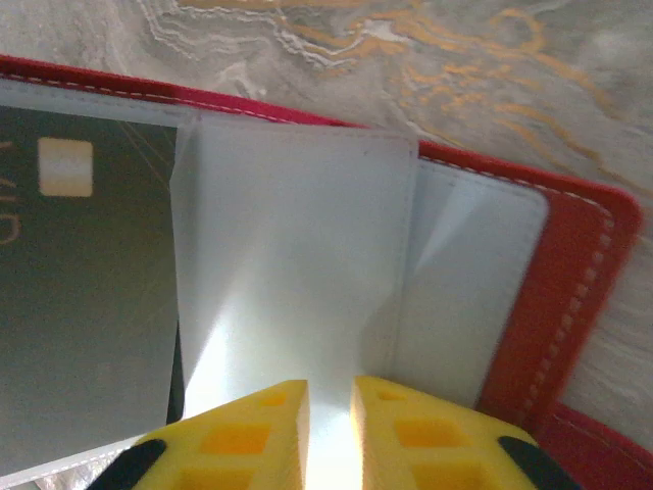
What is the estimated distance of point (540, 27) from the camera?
0.217 ft

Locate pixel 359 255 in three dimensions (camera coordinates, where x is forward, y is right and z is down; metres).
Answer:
(0.084, 0.007, 0.002)

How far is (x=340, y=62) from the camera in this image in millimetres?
85

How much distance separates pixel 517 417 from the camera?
7.8cm

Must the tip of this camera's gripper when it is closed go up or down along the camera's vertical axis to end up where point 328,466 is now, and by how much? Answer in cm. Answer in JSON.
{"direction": "down", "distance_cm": 2.2}

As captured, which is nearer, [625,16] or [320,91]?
[625,16]

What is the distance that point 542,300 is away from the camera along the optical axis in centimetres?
7.2

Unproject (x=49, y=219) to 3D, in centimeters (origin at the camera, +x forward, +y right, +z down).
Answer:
(7.8, -5.5, -0.5)

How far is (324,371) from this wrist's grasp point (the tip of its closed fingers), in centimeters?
0.6

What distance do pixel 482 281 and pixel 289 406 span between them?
4.4cm

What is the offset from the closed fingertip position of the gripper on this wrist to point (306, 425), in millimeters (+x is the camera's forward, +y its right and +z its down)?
(-7, -6, 4)

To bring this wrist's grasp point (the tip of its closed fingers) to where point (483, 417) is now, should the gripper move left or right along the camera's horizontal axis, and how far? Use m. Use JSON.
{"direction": "right", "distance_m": 0.026}

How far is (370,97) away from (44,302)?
0.263ft

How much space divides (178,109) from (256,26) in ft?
0.089

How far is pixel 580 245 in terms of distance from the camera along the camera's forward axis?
0.068 m

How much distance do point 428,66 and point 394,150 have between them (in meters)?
0.017

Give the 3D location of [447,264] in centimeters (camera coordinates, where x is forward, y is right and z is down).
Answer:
(7.8, 2.3, 0.4)

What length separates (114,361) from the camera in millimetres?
98

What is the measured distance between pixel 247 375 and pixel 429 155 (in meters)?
0.072

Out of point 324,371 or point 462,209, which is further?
point 324,371

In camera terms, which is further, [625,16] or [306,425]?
[306,425]

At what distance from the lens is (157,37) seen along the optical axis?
11.1 cm

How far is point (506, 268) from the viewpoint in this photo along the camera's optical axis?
7.3cm

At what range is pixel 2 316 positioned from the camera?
0.077 meters
